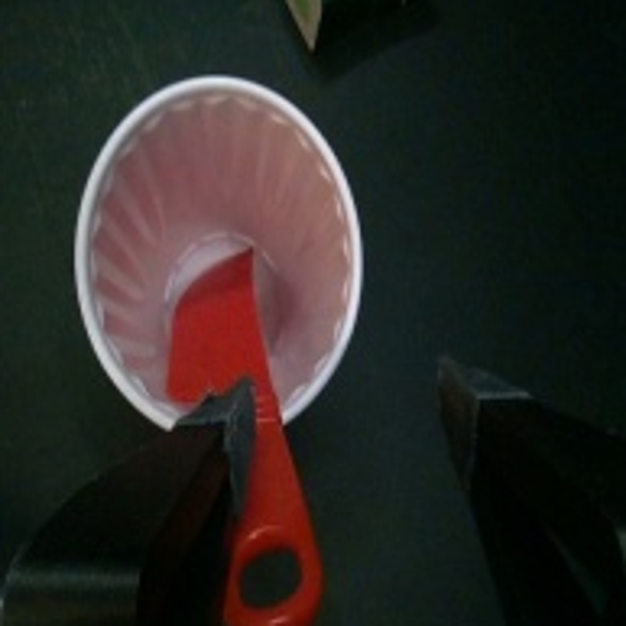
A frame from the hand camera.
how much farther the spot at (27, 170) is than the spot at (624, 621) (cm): 21.8
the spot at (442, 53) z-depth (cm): 34.1
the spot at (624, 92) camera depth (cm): 35.6
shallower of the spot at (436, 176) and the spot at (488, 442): spot at (488, 442)
